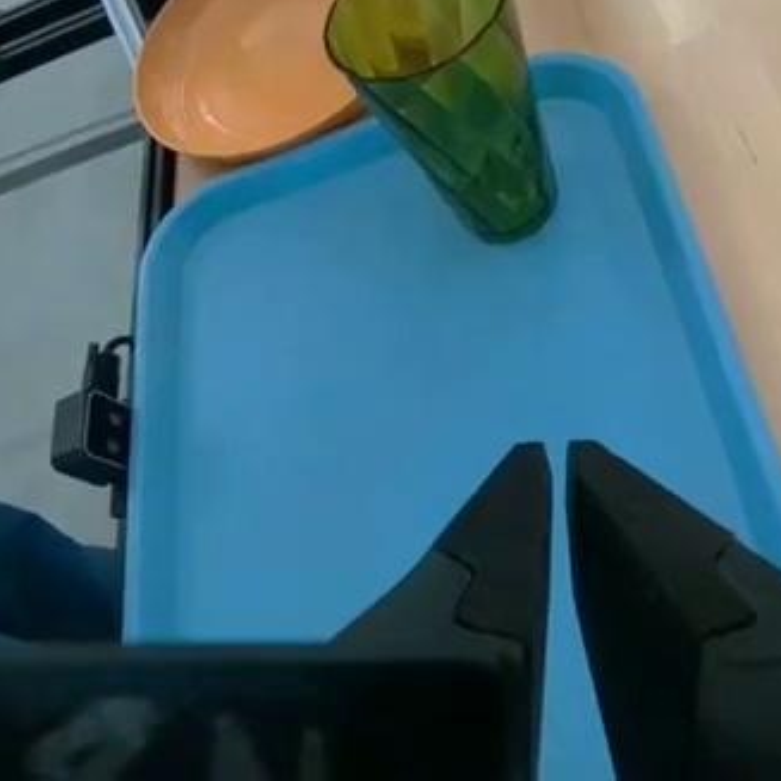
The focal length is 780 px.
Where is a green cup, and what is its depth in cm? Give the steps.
Position in the image: (423, 32)
Endpoints: (370, 111), (529, 75)
Apparent size = √((529 − 370)² + (111 − 75)²) = 163 px
True size ≈ 8.1 cm
Depth = focal length × true size ÷ apparent size = 780 × 8.1 ÷ 163 = 38.8 cm
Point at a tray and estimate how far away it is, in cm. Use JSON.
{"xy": [371, 347], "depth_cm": 47.7}
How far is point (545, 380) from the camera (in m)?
0.430
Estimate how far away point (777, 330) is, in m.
0.400
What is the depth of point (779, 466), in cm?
35.5
